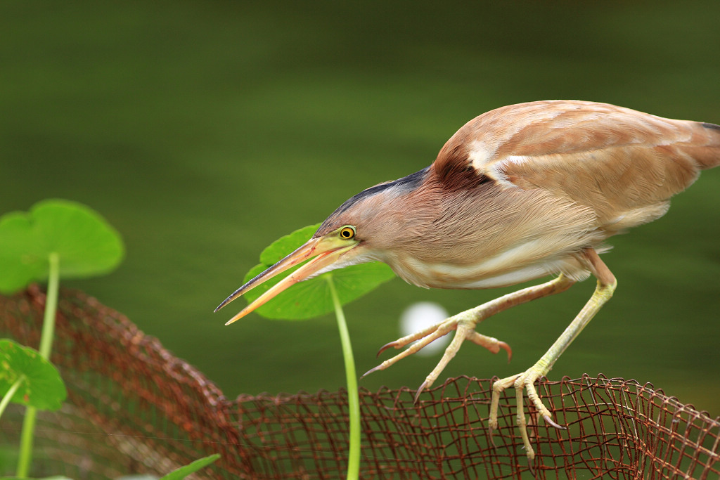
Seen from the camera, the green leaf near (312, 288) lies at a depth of 45.2 cm.
